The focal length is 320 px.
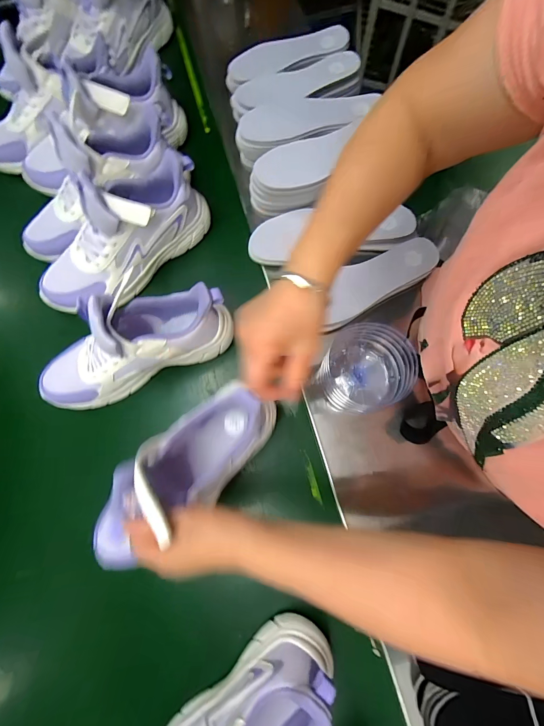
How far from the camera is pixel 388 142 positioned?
26.4cm

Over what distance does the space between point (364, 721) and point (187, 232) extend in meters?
0.73

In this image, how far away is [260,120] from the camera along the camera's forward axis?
51.0 cm

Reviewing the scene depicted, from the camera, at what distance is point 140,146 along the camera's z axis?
1.693 feet

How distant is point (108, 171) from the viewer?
0.47 m

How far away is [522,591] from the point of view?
203mm

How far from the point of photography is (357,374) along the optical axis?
0.45m

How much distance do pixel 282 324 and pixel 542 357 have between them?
0.16 metres

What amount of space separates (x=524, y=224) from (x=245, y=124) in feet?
1.60

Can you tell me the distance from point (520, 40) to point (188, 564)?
0.41 meters

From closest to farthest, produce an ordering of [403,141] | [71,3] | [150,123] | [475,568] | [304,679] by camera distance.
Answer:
[475,568] < [403,141] < [304,679] < [150,123] < [71,3]

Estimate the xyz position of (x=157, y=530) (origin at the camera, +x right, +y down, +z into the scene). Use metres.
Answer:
(-0.098, 0.143, 0.271)

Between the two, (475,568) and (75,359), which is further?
(75,359)

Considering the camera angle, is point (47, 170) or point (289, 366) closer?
point (289, 366)

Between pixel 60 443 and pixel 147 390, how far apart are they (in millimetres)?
141

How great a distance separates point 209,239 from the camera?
21.58 inches

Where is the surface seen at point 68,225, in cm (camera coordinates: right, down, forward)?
(-31.6, -21.4, 49.2)

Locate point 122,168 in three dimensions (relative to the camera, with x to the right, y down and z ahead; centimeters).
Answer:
(-22.3, -28.9, 47.1)

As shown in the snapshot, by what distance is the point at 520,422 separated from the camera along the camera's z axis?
190 mm

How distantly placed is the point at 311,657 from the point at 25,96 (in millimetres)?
891

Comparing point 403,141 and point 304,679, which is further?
point 304,679

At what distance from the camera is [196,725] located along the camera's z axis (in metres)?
0.34

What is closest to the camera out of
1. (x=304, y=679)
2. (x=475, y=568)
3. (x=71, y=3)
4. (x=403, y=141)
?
(x=475, y=568)
